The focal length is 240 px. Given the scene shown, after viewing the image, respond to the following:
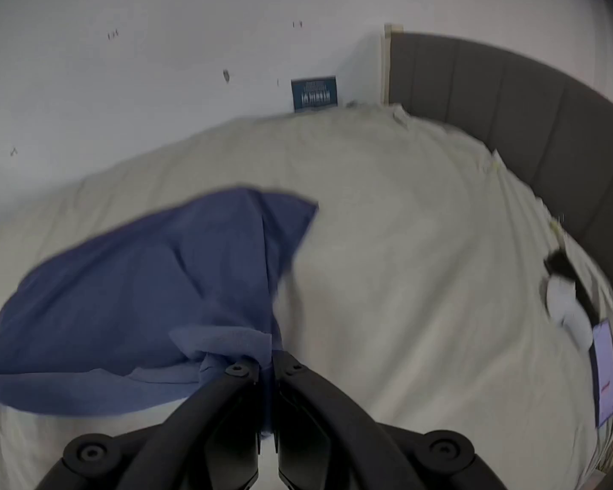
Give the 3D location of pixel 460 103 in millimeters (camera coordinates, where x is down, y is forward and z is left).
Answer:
(-362, 485, -414)

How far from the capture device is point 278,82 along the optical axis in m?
0.734

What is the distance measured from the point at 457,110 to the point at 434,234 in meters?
0.450

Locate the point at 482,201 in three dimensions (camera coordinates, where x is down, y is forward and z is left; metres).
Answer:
(-0.075, 0.356, -0.312)

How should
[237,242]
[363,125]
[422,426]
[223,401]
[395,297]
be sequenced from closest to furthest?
[223,401]
[422,426]
[395,297]
[237,242]
[363,125]

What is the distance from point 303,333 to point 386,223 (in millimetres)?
193

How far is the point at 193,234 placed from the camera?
1.020ft

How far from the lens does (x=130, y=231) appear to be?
0.326 metres

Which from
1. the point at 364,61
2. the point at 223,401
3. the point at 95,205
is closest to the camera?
the point at 223,401

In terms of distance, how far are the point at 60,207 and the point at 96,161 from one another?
0.936 ft

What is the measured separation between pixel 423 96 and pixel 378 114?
16.0cm

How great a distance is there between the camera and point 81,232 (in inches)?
14.63

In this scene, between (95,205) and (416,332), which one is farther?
(95,205)

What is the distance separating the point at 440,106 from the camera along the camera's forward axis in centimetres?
55.7

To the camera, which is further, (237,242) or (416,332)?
(237,242)

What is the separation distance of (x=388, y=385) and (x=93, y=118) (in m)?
1.075

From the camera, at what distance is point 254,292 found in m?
0.253

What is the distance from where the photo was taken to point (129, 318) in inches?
9.17

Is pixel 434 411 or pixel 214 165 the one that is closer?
pixel 434 411

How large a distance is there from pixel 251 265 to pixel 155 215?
212 mm

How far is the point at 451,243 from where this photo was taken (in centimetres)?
30.0

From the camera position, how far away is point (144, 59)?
510mm

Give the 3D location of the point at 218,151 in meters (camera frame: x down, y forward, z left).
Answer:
(-0.240, 0.560, 0.218)
